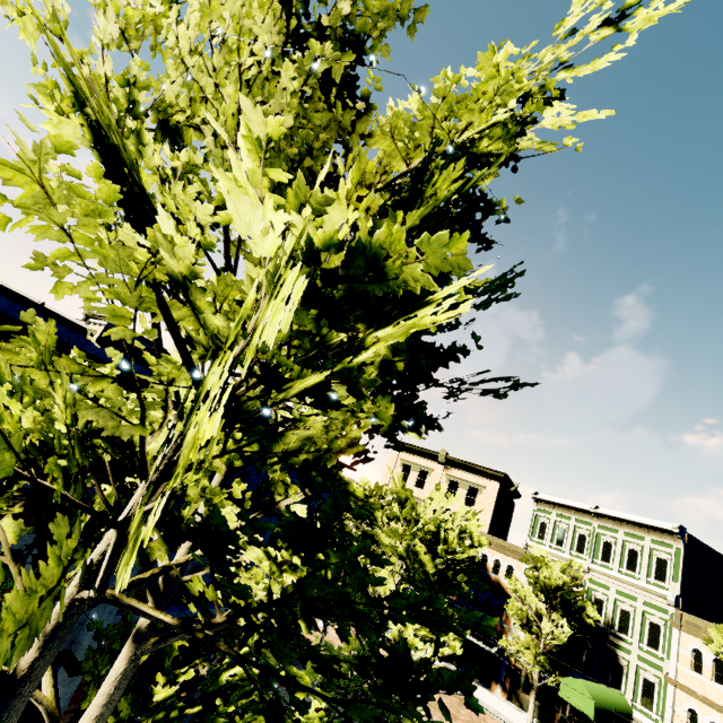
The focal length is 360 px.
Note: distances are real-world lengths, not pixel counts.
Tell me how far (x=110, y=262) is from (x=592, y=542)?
110 ft

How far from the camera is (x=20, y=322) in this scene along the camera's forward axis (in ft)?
21.6

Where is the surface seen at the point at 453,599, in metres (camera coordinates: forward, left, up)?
(29.52, -7.52, -19.42)

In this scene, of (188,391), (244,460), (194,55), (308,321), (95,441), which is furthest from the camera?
(244,460)

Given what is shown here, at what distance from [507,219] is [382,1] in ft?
12.1

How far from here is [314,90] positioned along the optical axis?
11.8ft

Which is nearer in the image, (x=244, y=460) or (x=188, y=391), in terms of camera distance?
(x=188, y=391)

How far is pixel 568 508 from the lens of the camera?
28.8 meters

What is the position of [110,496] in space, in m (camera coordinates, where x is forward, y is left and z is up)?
(6.35, 4.41, -2.37)

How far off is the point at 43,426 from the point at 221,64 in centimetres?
470

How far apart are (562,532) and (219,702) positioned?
29987mm

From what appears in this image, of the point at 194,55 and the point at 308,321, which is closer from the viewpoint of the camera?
the point at 308,321

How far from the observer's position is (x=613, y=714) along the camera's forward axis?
19781 mm

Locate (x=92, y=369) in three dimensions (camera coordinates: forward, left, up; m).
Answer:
(2.81, 2.09, -0.07)

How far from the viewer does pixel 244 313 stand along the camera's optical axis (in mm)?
1959

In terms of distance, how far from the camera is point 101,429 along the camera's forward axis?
5289 mm

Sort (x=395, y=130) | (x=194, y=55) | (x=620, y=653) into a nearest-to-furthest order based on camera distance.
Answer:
1. (x=194, y=55)
2. (x=395, y=130)
3. (x=620, y=653)

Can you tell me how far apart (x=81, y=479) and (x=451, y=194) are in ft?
12.7

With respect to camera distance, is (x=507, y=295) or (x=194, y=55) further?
(x=507, y=295)

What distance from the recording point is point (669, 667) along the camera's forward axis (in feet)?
67.1

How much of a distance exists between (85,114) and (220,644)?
5.27 meters

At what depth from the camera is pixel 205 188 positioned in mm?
6570

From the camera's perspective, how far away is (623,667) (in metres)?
22.1
